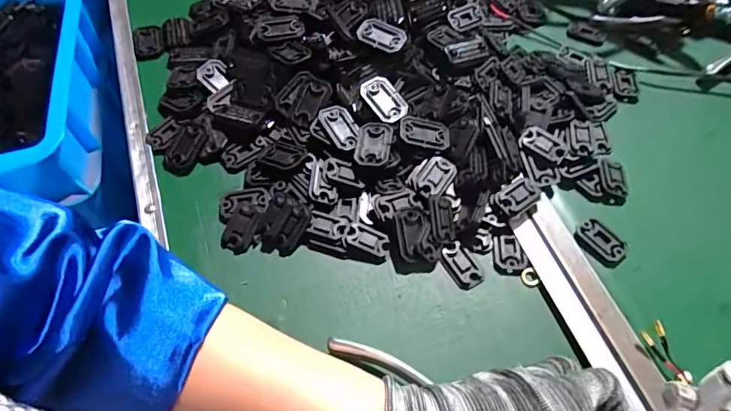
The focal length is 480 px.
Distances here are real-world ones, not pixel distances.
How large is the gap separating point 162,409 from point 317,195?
178 millimetres

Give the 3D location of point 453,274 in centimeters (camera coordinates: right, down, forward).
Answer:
(6.5, 5.1, 35.1)

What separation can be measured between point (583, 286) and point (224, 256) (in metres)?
0.26

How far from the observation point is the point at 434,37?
439 millimetres

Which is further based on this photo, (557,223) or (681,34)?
(681,34)

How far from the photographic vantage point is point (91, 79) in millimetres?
542

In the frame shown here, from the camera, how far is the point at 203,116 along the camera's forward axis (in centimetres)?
41.1

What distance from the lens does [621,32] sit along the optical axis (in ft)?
1.60

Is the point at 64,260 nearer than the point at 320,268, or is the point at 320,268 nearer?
the point at 64,260

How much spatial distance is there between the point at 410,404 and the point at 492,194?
17.9 cm

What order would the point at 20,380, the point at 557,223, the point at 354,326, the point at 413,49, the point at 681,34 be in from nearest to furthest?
the point at 20,380, the point at 354,326, the point at 557,223, the point at 413,49, the point at 681,34

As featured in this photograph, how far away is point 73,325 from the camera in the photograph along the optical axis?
22.8 cm

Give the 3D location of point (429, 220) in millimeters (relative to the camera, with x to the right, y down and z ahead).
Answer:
(48, 11, 357)

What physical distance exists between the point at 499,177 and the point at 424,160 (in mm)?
60

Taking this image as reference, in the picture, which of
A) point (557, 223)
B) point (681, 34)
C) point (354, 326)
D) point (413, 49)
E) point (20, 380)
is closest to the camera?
point (20, 380)

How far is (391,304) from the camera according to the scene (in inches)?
13.45

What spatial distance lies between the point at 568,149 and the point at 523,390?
0.21m

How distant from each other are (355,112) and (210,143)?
12.3 cm

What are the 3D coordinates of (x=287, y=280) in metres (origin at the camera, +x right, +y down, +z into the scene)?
(-0.057, 0.055, 0.350)

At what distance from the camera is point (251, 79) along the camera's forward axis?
422 mm

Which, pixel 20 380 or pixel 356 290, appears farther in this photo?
pixel 356 290

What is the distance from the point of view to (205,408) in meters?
0.24

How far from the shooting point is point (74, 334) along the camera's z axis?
22.9 centimetres
